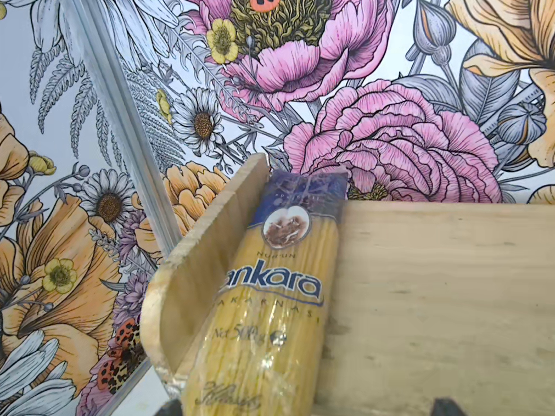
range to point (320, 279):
10 in.
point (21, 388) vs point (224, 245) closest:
Point (224, 245).
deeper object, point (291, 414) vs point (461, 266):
Point (461, 266).
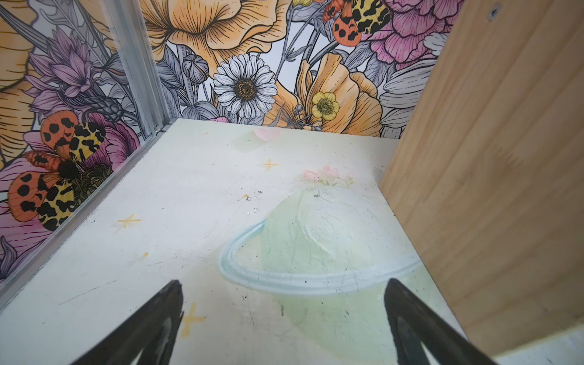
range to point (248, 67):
16 in.
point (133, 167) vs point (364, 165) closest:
Point (133, 167).
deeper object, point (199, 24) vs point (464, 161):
Point (199, 24).
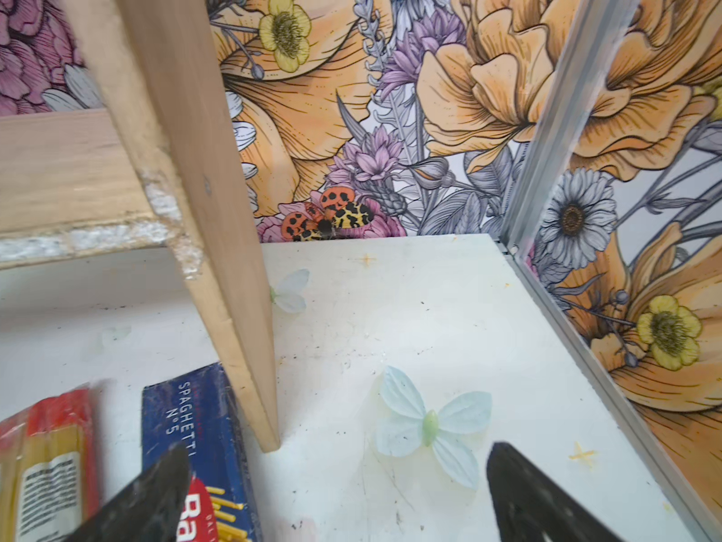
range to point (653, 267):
13 in.
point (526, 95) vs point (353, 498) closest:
Point (353, 498).
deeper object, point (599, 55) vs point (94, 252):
Point (599, 55).
